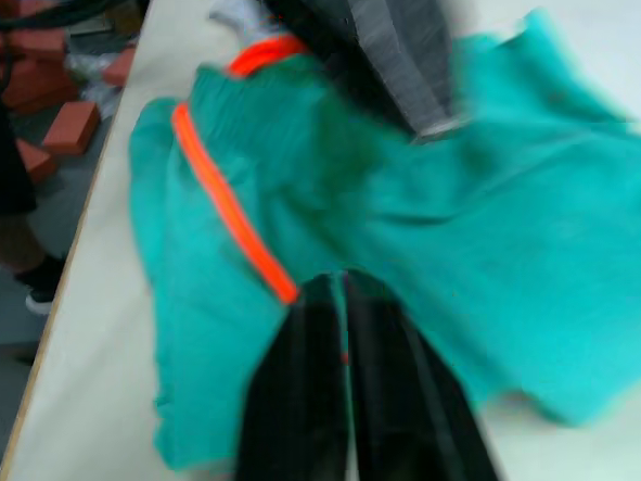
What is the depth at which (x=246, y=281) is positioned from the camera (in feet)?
0.48

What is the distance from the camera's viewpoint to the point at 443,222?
0.483ft

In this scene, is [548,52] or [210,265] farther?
[548,52]

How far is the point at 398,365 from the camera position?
0.221 ft

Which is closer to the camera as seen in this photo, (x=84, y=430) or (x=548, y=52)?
(x=84, y=430)

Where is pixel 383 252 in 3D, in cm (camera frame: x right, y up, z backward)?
(2.1, -0.4, -14.2)

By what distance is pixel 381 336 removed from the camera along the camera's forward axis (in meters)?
0.07

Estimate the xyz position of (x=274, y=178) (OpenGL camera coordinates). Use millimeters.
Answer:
(-18, 24, -167)

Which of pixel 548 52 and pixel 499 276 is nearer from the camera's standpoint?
pixel 499 276

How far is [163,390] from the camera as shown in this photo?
0.13 meters

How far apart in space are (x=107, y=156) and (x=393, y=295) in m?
0.16

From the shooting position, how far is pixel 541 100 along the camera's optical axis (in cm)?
19.6

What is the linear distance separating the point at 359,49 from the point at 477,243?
0.08 meters

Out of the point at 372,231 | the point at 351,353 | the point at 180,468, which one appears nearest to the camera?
the point at 351,353

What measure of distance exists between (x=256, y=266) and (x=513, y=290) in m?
0.08

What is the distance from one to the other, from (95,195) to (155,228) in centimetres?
3.8

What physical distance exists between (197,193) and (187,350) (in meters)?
0.06

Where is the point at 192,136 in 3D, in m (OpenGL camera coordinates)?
(-0.054, 0.044, -0.177)

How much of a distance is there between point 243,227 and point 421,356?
0.10m

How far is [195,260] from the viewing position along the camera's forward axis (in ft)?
0.49

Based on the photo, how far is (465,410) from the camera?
65 mm

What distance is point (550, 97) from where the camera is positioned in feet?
0.65

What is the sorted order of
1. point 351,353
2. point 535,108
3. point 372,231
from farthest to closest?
point 535,108, point 372,231, point 351,353
